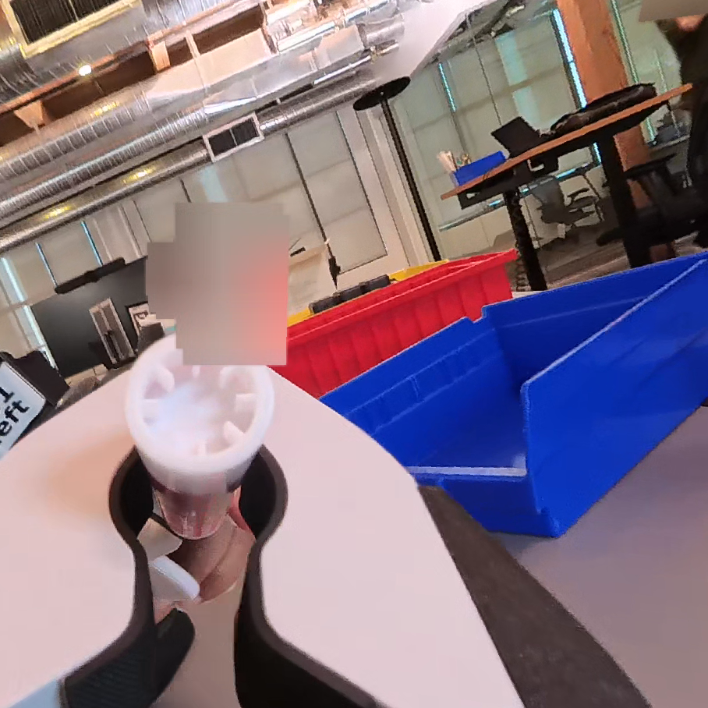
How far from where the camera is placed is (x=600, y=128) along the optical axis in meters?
3.336

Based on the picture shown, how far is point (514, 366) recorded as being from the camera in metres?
0.724

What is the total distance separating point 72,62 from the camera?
3.572m

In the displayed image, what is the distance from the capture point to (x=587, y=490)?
1.437 ft

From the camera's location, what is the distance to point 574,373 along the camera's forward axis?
0.427 m

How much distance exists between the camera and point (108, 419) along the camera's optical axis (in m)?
0.102

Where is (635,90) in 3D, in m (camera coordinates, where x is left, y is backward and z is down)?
(-1.187, -3.466, -1.165)

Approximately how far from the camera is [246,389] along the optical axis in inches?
3.50

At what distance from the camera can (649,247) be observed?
381.6cm

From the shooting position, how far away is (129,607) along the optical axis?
68 millimetres
